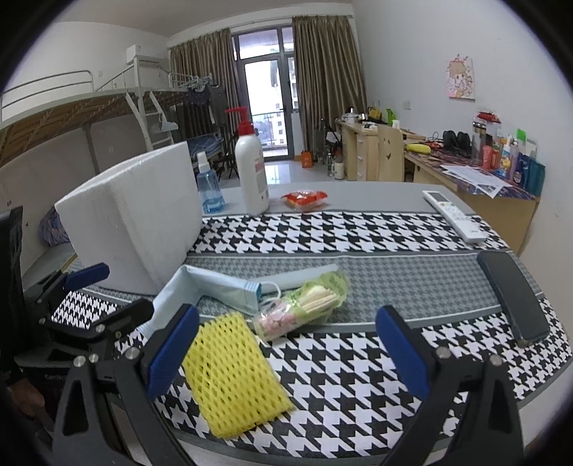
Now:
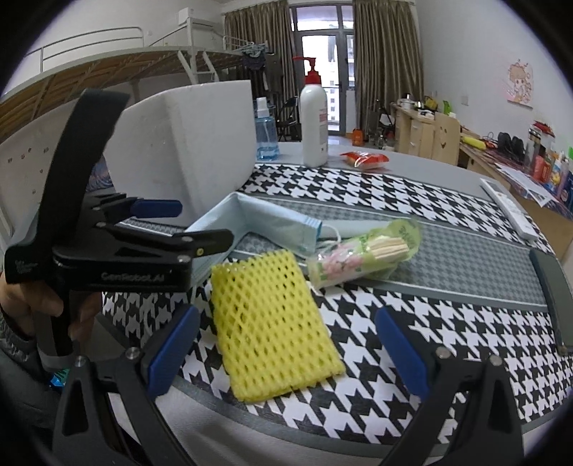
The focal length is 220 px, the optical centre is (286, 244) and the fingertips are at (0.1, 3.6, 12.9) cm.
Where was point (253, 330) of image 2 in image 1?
[217, 384]
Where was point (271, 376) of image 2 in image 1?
[236, 418]
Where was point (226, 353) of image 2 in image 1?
[200, 404]
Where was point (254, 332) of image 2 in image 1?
[218, 386]
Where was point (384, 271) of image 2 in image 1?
[319, 318]
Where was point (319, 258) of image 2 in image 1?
[262, 316]
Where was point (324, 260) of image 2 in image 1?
[264, 321]
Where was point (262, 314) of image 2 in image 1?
[222, 371]
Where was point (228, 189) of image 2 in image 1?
[180, 254]
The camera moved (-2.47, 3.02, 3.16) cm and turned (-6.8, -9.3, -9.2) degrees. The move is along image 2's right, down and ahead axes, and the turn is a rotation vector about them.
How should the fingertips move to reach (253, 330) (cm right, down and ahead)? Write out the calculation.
Same point in image 1: (217, 384)
Lens distortion: too large to triangulate
Depth by eye ≈ 13.3 cm
Right of the camera ≈ -2.1 cm
Down from the camera ≈ 5.5 cm
From the fingertips = (right, down, depth) − fingertips = (-2.1, 5.5, 13.3) − (0.1, 3.6, 12.9) = (-2.2, 1.9, 0.4) cm
Would the fingertips close on that exact spot? no
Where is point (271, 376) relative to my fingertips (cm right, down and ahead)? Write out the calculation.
Same point in image 1: (236, 418)
Lens distortion: too large to triangulate
Depth by eye ≈ 11.0 cm
Right of the camera ≈ -0.9 cm
Down from the camera ≈ 7.5 cm
From the fingertips = (right, down, depth) − fingertips = (-0.9, 7.5, 11.0) − (0.1, 3.6, 12.9) = (-1.0, 3.9, -1.9) cm
Would the fingertips close on that exact spot? no
